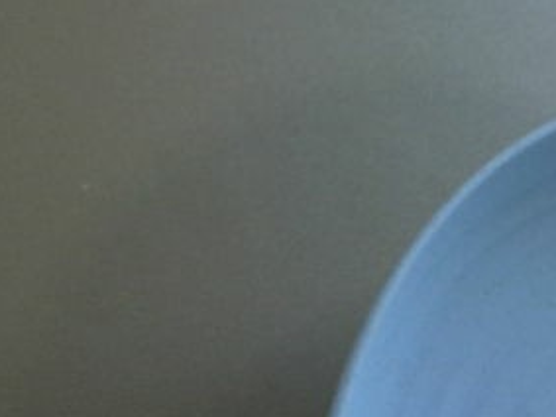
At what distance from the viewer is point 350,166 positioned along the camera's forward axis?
238mm

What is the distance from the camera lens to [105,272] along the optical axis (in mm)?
208

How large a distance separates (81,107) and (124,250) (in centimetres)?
3.5

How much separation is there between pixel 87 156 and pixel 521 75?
129 millimetres

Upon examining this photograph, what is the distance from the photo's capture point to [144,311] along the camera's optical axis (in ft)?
0.688

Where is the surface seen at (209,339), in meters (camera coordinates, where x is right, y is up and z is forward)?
(-0.016, -0.030, 0.214)

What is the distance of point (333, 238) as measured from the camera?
231 millimetres

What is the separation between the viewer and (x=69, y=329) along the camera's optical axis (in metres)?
0.203

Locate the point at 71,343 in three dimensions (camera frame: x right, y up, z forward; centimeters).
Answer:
(-4.6, -3.0, 20.3)

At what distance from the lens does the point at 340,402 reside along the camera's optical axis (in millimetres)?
186

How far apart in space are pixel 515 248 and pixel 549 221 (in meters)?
0.011

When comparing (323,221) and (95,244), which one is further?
(323,221)

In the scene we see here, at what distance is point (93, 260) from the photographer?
0.681ft

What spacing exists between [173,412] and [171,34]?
0.091 m

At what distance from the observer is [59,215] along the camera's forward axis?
207 millimetres

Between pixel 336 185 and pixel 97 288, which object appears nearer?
pixel 97 288

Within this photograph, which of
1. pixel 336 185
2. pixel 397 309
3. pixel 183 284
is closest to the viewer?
pixel 397 309

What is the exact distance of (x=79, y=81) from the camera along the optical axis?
214mm

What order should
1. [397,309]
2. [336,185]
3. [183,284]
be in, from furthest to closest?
[336,185]
[183,284]
[397,309]

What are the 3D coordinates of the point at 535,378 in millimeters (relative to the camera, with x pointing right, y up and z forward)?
(58, -38, 212)

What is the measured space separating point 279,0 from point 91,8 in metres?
0.051

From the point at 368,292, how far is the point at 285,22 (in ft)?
0.239
